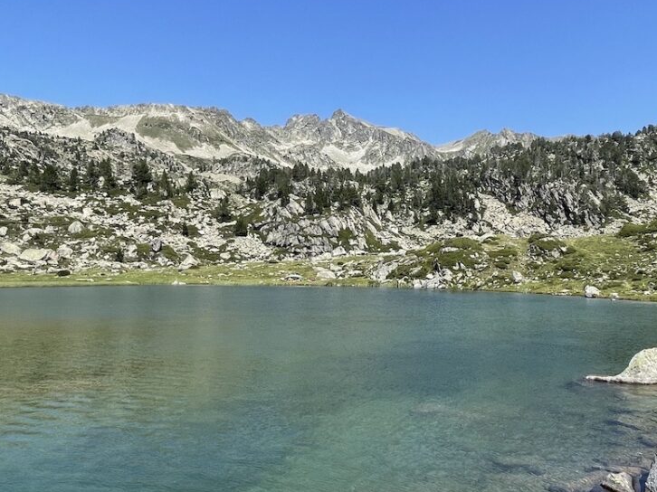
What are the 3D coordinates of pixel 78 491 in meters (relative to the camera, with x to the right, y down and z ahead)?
(-10.12, 10.13, 22.65)

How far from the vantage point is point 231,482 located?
23072 millimetres

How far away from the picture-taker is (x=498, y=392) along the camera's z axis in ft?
125

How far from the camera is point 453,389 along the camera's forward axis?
39367 millimetres

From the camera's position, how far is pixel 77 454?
2692 cm

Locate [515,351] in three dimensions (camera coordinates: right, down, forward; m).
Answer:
(20.31, 11.47, 54.55)

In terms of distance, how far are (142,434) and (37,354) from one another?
29380mm

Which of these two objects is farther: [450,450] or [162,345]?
[162,345]

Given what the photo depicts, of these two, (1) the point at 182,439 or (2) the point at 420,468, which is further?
(1) the point at 182,439

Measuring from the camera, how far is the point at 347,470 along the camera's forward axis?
78.7 feet

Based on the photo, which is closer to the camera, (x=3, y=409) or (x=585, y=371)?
(x=3, y=409)

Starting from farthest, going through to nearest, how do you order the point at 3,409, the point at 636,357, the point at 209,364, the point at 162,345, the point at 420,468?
the point at 162,345
the point at 209,364
the point at 636,357
the point at 3,409
the point at 420,468

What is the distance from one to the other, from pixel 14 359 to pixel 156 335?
17.0 m

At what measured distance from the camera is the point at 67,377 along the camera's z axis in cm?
4372

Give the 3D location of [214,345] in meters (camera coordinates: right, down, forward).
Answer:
(-12.08, 11.05, 58.84)

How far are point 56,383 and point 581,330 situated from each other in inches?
2411

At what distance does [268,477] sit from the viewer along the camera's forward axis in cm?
2344

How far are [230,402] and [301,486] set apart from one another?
14.7 m

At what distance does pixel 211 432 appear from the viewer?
1174 inches

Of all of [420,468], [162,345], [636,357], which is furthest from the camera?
[162,345]

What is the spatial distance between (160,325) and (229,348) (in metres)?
22.6

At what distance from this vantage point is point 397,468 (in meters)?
24.1

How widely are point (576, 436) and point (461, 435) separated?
6332mm
